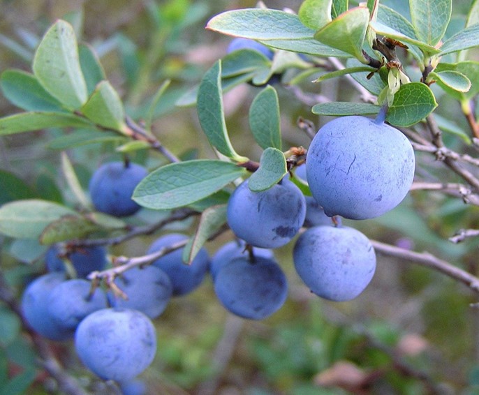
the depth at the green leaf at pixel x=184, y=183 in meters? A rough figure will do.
0.08

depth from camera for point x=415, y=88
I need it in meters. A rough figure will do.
0.07

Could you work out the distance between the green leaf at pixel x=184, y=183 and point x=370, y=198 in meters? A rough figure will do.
0.02

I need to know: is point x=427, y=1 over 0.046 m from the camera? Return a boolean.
true

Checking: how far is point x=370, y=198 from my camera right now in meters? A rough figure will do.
0.07

